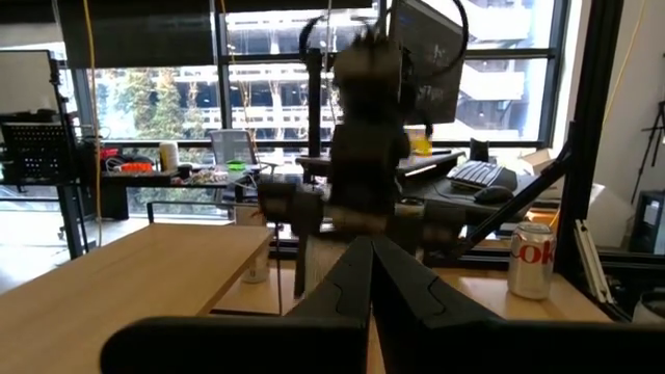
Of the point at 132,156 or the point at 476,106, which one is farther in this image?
the point at 476,106

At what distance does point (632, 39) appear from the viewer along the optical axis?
269.3 cm

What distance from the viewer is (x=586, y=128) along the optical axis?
569mm

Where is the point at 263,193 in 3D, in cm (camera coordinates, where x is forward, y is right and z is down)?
(30.4, -6.5, 0.3)

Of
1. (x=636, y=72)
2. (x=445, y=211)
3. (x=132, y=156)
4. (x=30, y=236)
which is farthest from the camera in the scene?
(x=30, y=236)

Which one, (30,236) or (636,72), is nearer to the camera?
(636,72)

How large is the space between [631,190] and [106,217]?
16.184 ft

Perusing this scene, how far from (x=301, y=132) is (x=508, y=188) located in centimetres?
258.1

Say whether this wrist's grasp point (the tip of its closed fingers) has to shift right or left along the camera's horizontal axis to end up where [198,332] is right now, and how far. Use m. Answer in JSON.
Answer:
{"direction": "left", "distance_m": 0.024}

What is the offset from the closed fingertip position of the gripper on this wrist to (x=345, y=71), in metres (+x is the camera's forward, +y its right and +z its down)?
(0.184, -0.001, -0.123)

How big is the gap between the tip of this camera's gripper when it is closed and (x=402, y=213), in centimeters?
18.0

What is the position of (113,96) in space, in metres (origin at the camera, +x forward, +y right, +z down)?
(3.418, -2.275, -0.969)

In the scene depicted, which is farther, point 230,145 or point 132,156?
point 230,145

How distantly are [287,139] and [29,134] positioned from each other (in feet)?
6.450

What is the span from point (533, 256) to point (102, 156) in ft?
8.609

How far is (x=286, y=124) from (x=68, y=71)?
7.404 feet

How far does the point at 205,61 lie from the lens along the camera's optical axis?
3.298 metres

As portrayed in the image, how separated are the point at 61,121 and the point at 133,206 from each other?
5.033 feet

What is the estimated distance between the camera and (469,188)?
1.064 meters

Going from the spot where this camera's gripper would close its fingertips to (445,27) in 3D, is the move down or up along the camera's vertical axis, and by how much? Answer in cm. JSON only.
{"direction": "up", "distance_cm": 54.2}

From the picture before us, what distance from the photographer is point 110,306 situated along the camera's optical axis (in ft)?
0.941

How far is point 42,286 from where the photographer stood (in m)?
0.320

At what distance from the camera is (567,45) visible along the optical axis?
312.0cm

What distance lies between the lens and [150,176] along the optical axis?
2.067m

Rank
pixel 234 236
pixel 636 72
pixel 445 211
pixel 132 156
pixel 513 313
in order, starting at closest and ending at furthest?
pixel 445 211 < pixel 234 236 < pixel 513 313 < pixel 132 156 < pixel 636 72

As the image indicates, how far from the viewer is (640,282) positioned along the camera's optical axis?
0.639m

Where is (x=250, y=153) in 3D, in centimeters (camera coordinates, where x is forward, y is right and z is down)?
(305.2, -76.7, -33.8)
